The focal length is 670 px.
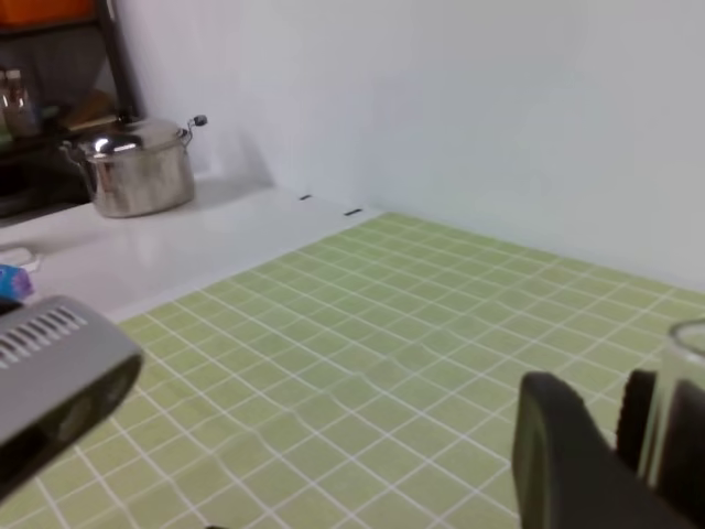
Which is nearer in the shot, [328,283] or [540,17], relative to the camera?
[540,17]

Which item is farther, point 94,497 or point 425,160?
point 425,160

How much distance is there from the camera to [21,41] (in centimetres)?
184.5

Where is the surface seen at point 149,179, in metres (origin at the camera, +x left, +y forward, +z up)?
(0.363, 1.274, 0.196)

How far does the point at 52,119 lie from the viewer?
6.386 feet

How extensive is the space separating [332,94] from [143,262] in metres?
0.41

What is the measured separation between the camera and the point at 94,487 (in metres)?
0.55

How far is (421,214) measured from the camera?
1047 millimetres

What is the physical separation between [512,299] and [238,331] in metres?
0.32

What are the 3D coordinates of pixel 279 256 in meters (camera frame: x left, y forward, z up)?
(0.090, 0.977, 0.039)

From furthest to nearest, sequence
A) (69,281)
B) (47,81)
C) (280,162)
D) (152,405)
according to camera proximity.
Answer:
1. (47,81)
2. (280,162)
3. (69,281)
4. (152,405)

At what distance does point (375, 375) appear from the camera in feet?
2.14

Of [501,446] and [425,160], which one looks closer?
[501,446]

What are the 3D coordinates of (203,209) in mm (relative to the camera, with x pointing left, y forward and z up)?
(260, 1269, 138)

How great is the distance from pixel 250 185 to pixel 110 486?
3.023 feet

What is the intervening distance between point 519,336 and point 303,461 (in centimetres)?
27.1

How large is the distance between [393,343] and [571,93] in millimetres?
356

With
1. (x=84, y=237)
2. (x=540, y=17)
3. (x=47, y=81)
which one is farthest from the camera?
(x=47, y=81)

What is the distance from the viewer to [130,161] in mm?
1254

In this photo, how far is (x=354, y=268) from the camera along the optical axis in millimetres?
902

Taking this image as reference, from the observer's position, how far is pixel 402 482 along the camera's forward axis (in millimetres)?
509

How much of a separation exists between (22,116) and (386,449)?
5.566ft

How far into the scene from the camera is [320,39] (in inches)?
43.14
